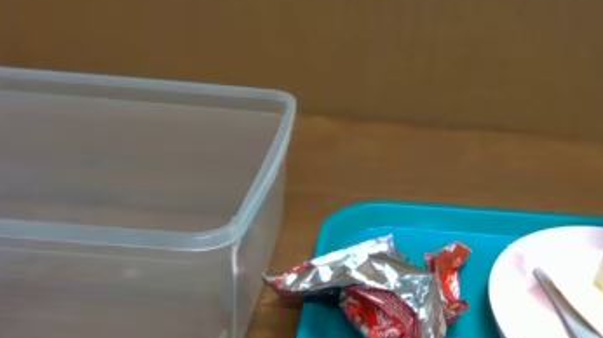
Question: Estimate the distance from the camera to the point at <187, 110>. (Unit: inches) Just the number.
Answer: 16

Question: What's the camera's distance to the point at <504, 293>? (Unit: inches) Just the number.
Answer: 13

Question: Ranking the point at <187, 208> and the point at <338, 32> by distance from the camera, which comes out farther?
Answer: point at <338, 32>

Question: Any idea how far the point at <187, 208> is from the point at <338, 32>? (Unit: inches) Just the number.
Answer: 10

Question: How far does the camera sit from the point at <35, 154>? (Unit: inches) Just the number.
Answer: 18

